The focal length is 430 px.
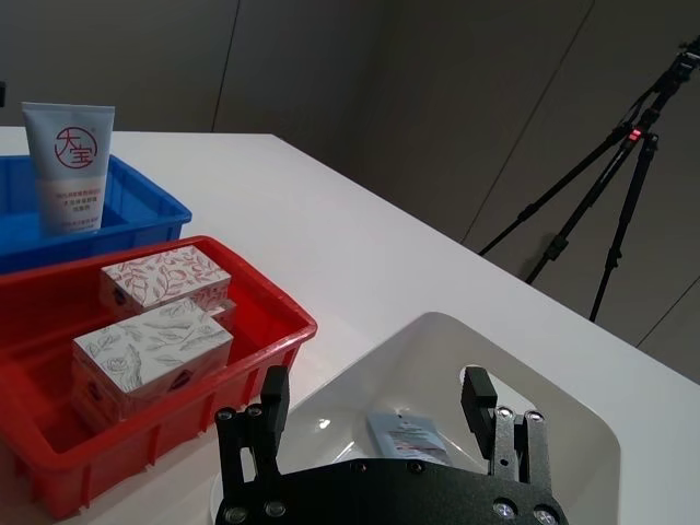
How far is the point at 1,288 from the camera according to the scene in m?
0.355

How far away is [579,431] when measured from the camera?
1.302ft

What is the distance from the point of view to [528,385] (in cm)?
41.6
